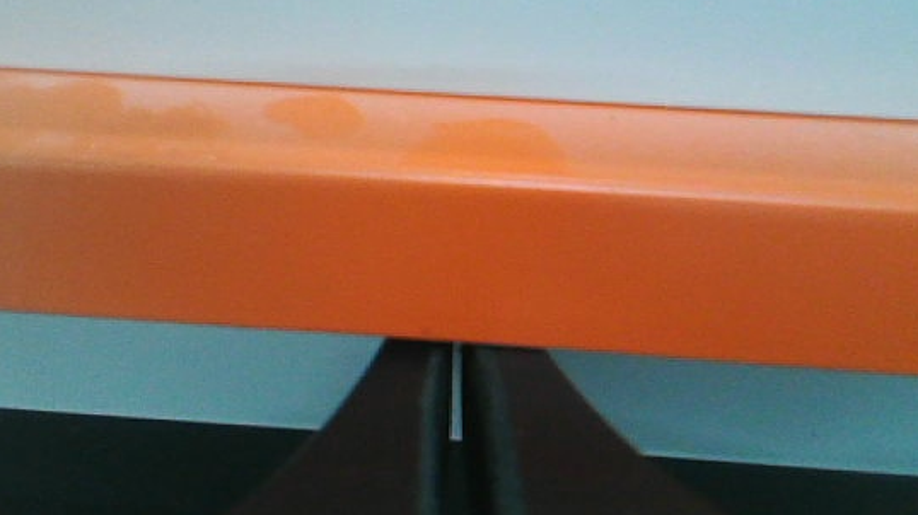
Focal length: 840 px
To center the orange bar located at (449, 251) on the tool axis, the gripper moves 0.0 cm to the left and 2.5 cm up.
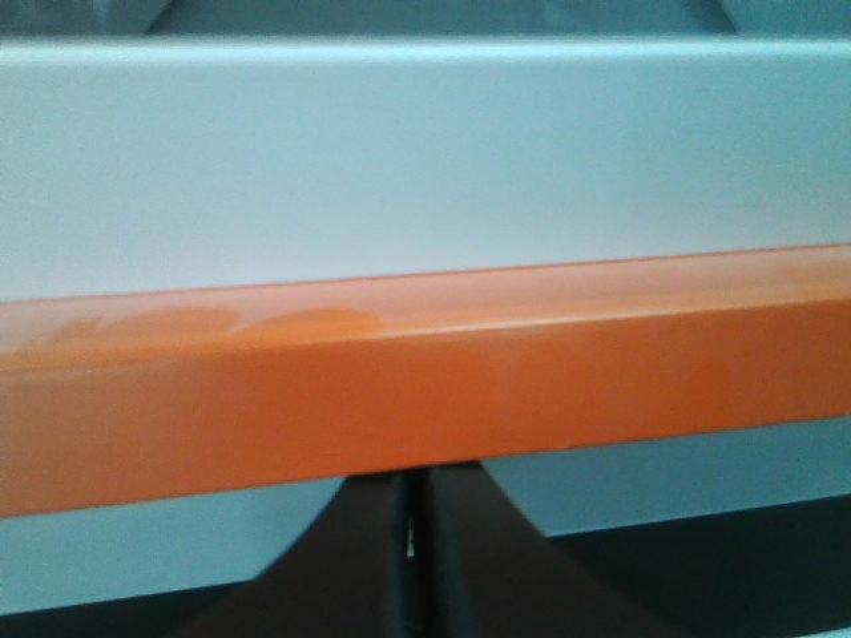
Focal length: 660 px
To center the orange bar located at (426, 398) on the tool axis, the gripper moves 0.1 cm to the right and 2.7 cm up.
